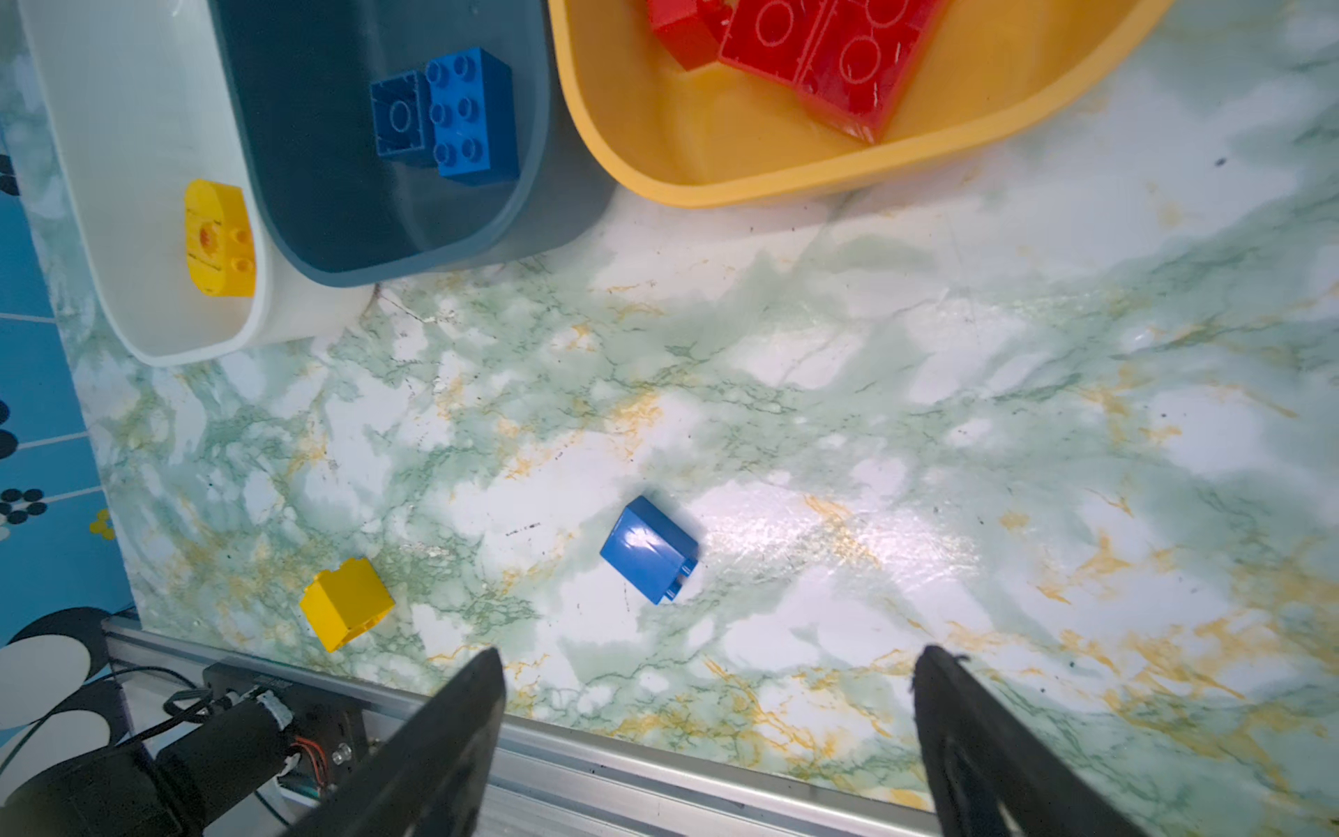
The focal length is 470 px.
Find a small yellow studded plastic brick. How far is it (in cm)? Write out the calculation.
Location: (346, 600)
Opposite edges: (325, 570), (364, 632)
Apparent span = √((364 − 325)² + (632 − 570)²) = 73 px
Real span ≈ 4.6 cm
Depth = focal length × real span ÷ apparent span = 470 × 4.6 ÷ 73 = 29.6 cm
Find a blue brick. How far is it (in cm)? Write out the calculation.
Location: (467, 77)
Opposite edges: (432, 121), (513, 112)
Apparent span = √((513 − 432)² + (121 − 112)²) = 81 px
Real span ≈ 3.9 cm
Depth = focal length × real span ÷ apparent span = 470 × 3.9 ÷ 81 = 22.6 cm
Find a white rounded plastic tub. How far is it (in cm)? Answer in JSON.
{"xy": [150, 97], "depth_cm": 29.3}
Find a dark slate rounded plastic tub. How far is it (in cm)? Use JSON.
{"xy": [365, 219], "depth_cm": 24.2}
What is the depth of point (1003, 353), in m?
0.176
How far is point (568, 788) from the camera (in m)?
0.293
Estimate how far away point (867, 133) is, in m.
0.161
